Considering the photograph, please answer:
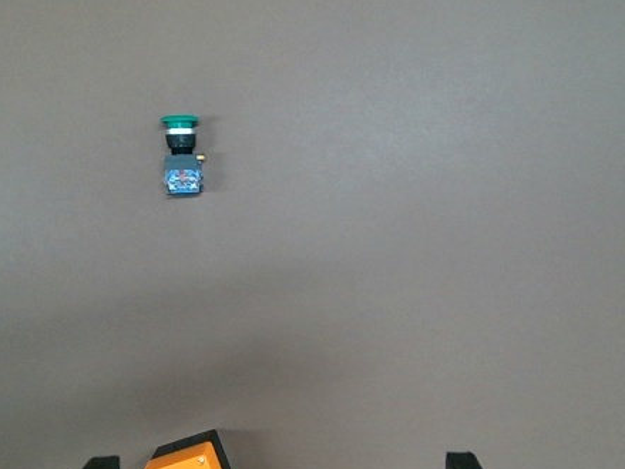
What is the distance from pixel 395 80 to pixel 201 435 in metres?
0.434

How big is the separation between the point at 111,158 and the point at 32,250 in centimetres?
13.1

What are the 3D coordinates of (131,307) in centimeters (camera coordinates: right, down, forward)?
(-19.5, 7.9, 59.4)

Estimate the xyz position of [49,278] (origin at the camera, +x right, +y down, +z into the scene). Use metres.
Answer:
(-0.283, 0.048, 0.592)

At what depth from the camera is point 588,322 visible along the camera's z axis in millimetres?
592

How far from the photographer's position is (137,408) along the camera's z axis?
602mm

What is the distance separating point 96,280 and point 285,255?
0.673 ft

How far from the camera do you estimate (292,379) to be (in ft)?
1.966

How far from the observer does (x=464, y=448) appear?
60.4cm

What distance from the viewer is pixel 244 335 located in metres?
0.595

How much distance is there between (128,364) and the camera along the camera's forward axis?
0.599 metres

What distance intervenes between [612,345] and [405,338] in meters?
0.231

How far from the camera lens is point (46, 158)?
1.911 feet

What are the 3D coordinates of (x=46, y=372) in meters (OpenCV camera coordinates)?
(-0.293, 0.152, 0.600)

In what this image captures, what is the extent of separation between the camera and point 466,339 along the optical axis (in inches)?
23.42

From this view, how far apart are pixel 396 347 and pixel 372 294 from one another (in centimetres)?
6.5

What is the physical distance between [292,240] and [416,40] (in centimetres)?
24.1

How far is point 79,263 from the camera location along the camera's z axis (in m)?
0.591
